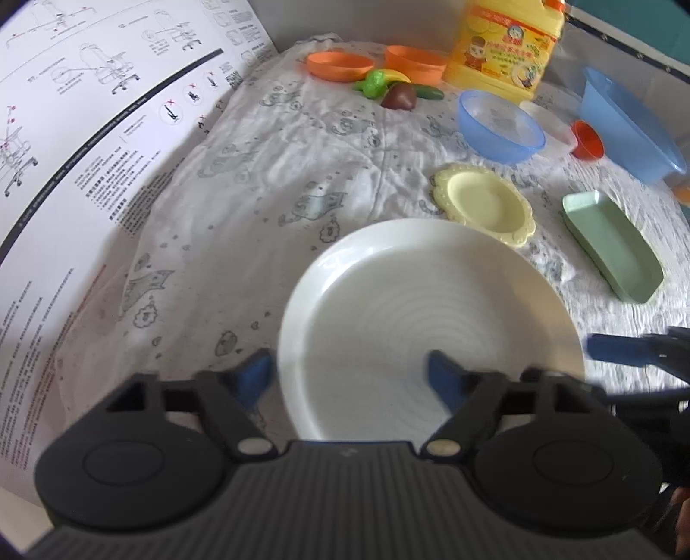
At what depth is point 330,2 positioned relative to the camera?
0.438 m

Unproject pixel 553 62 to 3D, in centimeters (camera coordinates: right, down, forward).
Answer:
(40.9, -42.6, 42.9)

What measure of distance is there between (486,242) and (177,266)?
21.5 cm

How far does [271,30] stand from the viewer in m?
0.496

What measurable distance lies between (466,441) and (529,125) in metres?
0.365

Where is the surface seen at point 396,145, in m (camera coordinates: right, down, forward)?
(0.047, -0.127, 0.291)

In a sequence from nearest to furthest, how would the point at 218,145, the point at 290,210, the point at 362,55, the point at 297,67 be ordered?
the point at 290,210
the point at 218,145
the point at 297,67
the point at 362,55

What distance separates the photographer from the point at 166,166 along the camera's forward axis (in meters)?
0.276

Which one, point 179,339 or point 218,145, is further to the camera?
point 218,145

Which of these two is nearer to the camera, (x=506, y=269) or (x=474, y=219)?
(x=506, y=269)

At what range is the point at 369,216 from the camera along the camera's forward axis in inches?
9.17

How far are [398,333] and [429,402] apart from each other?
4.4 cm

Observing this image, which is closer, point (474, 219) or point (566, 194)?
point (474, 219)

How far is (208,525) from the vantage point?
3.7 centimetres

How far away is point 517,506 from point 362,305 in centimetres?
15.1

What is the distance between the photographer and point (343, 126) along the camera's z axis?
0.303 metres

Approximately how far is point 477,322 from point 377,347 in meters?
0.068

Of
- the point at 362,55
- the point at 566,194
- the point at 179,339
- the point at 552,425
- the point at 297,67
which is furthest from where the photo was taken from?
the point at 362,55

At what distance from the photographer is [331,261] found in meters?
0.190

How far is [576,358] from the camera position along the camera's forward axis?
162 mm

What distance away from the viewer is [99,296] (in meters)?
0.201

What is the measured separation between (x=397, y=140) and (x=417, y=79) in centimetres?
16.5

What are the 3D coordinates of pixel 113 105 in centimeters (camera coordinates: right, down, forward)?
(-23.4, -17.1, 22.0)
